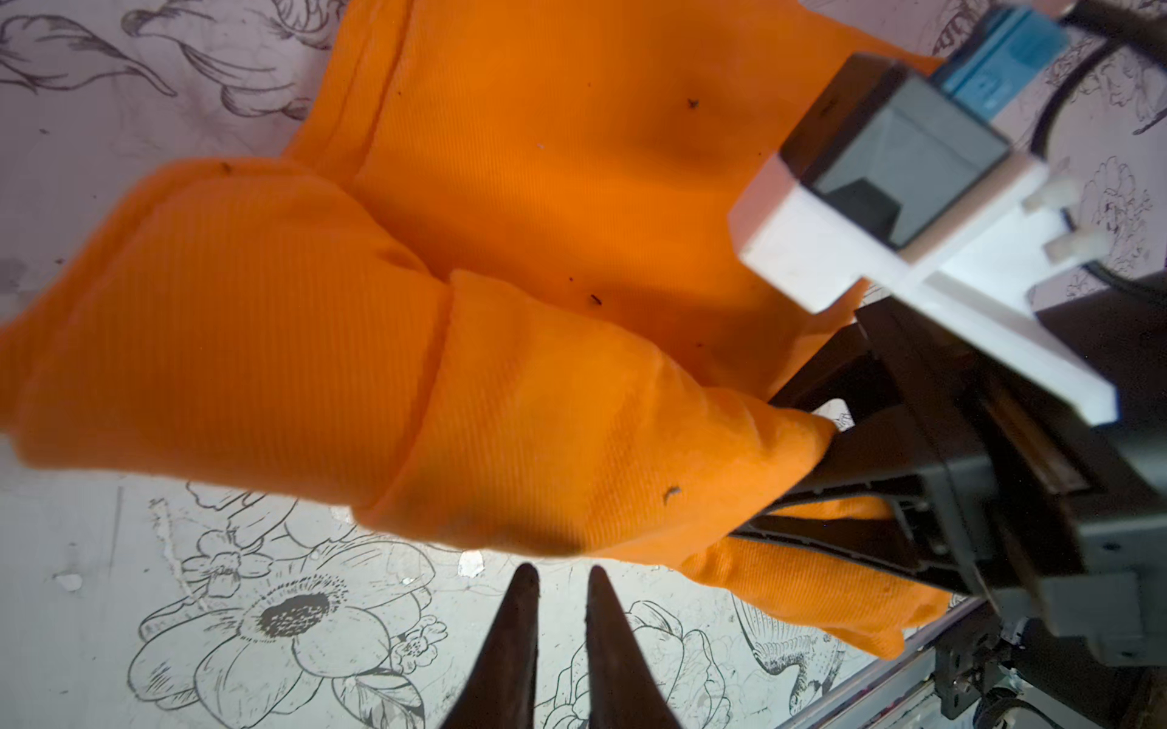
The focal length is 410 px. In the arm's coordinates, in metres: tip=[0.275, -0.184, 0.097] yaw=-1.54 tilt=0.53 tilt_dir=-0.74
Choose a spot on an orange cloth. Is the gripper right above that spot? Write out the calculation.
Orange cloth: pixel (456, 208)
Where the gripper would land: (487, 464)
Offset right in the image ≈ -0.013 m
Offset up in the image ≈ 0.093 m
Image right, in the arm's axes = (cos(yaw), sin(yaw)) = (cos(-1.54), sin(-1.54)) = (0.031, -1.000)
Image up, in the arm's axes = (-sin(yaw), cos(yaw)) = (1.000, 0.031)
Move = offset right · image right + offset up · image up = -0.013 · (0.031, -1.000) + 0.093 · (1.000, 0.031) = (0.093, 0.016) m
Goal = tip + move = (0.275, -0.184) + (0.093, 0.016) = (0.368, -0.168) m
Length of the move = √(0.093² + 0.016²) = 0.094 m
Lined up (within 0.02 m)? 0.094 ≥ 0.02, so no
